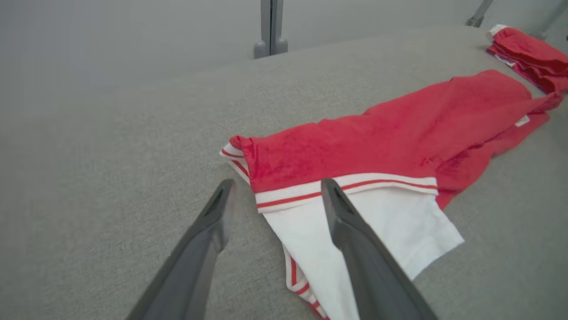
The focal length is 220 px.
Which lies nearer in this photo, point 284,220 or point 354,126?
point 284,220

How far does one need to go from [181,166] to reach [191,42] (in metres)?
0.493

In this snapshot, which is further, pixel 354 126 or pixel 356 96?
pixel 356 96

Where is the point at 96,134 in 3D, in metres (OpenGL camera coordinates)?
(-0.217, 0.043, -0.247)

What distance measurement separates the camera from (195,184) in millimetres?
207

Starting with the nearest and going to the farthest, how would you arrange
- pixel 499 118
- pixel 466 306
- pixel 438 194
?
pixel 466 306 → pixel 438 194 → pixel 499 118

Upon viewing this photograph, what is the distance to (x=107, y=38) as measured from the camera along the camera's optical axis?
0.473 metres

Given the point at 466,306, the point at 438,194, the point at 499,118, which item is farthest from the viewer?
the point at 499,118

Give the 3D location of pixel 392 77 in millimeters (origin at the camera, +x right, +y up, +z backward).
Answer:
(165, 141, -324)

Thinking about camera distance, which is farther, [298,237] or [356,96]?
[356,96]

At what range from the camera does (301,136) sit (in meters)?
0.205

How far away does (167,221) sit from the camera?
7.35 inches

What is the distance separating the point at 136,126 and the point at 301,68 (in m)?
0.241

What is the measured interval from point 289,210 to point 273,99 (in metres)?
0.164

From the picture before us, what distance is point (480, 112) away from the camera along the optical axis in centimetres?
25.4

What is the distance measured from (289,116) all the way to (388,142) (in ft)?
0.376

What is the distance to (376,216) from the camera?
0.593 ft

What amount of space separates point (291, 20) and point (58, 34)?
55.6cm

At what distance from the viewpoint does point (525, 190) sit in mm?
231

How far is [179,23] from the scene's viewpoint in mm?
516

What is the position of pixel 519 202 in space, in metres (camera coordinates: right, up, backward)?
(0.254, -0.034, -0.222)

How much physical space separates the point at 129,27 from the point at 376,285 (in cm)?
66.4

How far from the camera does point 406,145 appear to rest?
21.4 centimetres
